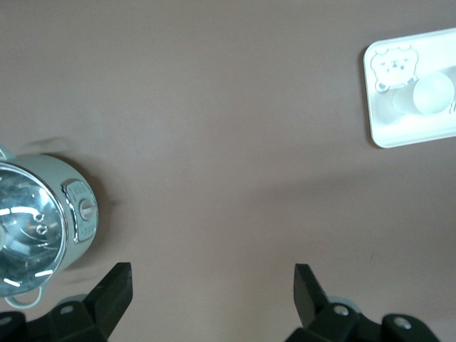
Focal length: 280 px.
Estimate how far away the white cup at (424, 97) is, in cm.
53.6
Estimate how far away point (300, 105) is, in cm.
58.8
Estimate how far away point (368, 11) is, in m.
0.570
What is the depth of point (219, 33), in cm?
56.7
